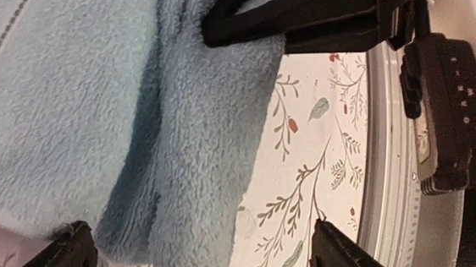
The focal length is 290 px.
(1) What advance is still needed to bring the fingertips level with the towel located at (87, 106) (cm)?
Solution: Close to 4 centimeters.
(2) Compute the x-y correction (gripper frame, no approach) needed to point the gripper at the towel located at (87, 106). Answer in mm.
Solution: Go 48 millimeters left and 34 millimeters up.
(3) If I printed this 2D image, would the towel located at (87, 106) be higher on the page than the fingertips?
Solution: Yes.
